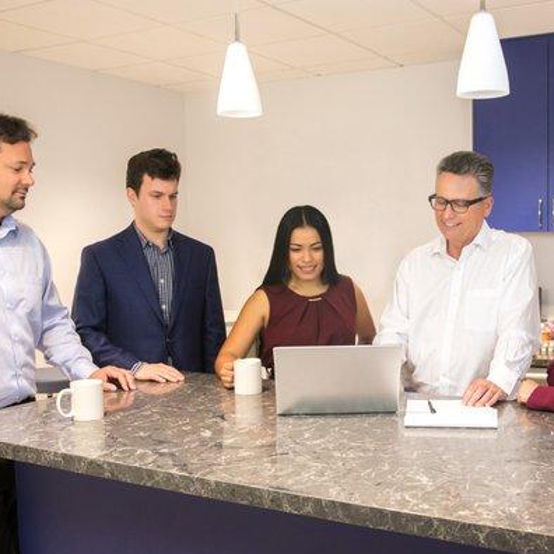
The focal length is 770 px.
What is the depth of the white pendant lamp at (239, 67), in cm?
235.4
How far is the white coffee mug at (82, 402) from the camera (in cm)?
189.1
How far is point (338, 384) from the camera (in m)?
1.847
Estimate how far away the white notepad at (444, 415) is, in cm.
175.1
